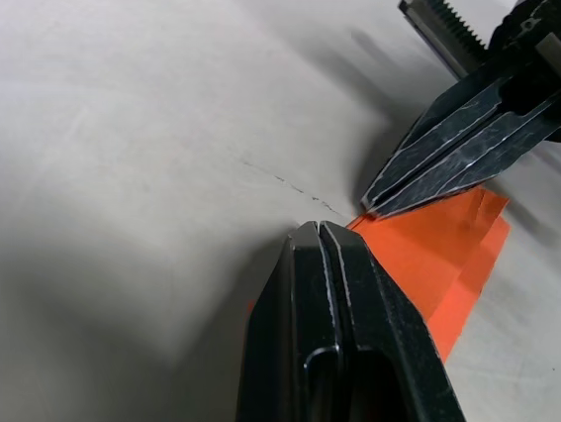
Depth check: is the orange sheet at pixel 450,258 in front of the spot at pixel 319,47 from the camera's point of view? yes
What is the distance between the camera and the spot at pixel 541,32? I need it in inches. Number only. 4.5
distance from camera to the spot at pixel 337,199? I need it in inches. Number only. 4.6
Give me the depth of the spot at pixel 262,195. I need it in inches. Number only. 4.3
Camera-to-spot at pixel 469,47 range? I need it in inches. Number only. 5.2
